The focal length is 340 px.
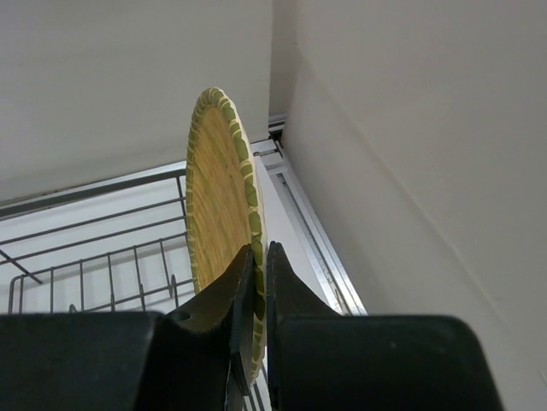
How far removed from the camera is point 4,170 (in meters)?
0.430

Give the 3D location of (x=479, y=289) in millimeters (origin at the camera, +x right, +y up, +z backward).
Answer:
(153, -61, -249)

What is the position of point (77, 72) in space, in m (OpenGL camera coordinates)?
(-0.219, 0.149, -0.369)

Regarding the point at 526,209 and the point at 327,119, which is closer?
the point at 526,209

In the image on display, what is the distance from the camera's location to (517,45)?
0.174 metres

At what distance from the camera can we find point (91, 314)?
34 mm

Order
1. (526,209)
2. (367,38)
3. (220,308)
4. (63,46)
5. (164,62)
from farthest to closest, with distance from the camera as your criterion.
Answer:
(164,62) → (63,46) → (367,38) → (526,209) → (220,308)

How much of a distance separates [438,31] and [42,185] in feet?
1.654

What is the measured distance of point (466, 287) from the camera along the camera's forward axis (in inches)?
10.33

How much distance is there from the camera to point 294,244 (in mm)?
439

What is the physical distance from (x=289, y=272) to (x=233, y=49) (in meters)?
0.382

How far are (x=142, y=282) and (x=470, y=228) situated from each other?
0.342 meters

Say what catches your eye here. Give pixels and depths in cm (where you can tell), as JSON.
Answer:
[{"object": "small round yellow plate", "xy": [218, 188], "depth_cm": 21.6}, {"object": "black wire dish rack", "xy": [85, 257]}]

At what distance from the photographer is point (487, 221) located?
0.740 feet

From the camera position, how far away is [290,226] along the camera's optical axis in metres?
0.453

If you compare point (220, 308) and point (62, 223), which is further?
point (62, 223)

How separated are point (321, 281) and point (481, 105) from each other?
275 millimetres

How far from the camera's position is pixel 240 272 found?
0.348 ft
